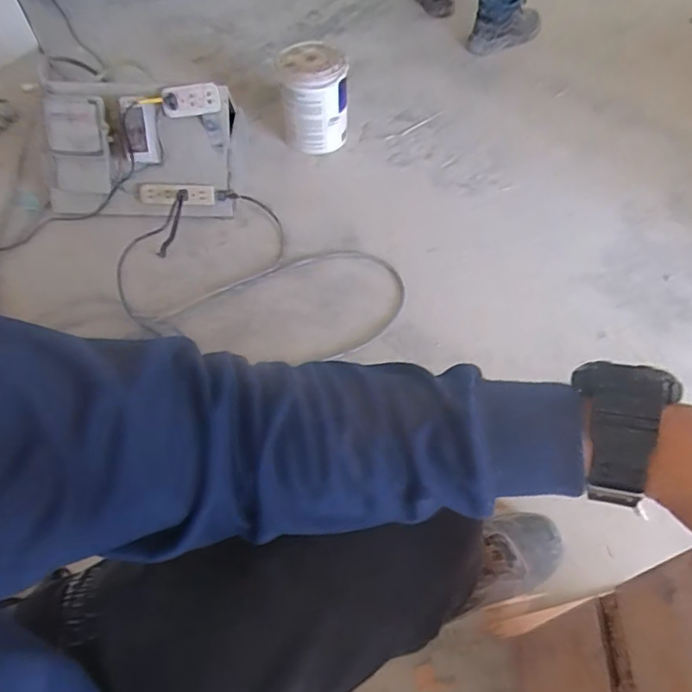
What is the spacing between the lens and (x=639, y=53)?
5.602 ft

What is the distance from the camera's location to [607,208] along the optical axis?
4.095 feet

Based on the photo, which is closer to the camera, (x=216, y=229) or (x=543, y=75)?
(x=216, y=229)

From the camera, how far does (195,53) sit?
174.7 cm

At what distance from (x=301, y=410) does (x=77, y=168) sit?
113.0cm

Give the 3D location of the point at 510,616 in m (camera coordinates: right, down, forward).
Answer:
(0.232, 0.382, 0.747)

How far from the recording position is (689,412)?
0.835 feet

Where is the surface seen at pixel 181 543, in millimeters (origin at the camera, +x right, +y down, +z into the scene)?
(-96, 115, 308)

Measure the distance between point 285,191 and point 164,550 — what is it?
108.4 cm

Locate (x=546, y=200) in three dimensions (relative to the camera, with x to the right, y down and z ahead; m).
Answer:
(0.472, -0.342, 1.246)

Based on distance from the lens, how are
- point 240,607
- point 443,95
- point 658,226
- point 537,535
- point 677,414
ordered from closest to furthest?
1. point 677,414
2. point 240,607
3. point 537,535
4. point 658,226
5. point 443,95

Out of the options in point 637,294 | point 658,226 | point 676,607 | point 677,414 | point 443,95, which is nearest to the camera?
point 677,414

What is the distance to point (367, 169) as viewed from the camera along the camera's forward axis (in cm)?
135.9

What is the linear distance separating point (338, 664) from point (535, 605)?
497 millimetres

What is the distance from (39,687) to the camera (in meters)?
0.26

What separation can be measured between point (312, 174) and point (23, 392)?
46.95 inches

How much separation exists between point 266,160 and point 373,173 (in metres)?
0.27

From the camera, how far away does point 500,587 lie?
0.72 metres

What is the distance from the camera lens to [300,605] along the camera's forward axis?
1.124ft

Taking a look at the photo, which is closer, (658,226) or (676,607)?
(676,607)

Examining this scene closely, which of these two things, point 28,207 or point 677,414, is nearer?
point 677,414

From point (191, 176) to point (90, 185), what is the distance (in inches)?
8.90

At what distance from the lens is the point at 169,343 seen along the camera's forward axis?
0.993ft
